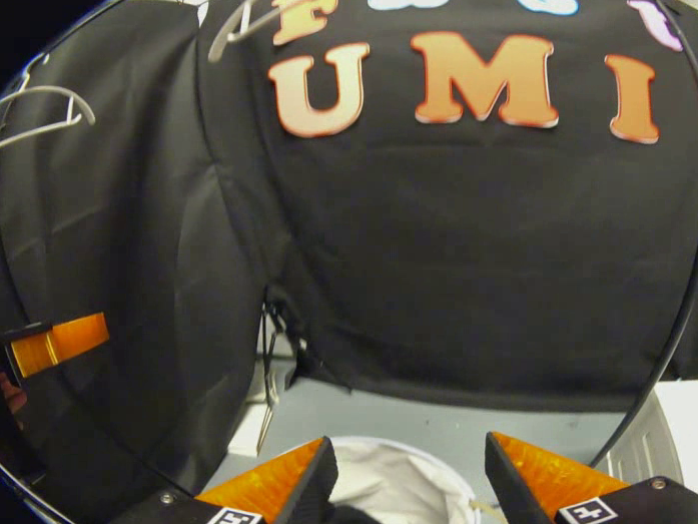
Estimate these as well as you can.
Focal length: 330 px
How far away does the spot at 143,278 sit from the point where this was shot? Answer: 34.0 inches
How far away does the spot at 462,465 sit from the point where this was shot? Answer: 30.3 inches
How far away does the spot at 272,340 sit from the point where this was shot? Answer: 45.0 inches
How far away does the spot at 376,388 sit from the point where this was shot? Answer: 45.2 inches
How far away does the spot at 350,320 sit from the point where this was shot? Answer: 43.6 inches
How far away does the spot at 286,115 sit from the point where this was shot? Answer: 37.2 inches
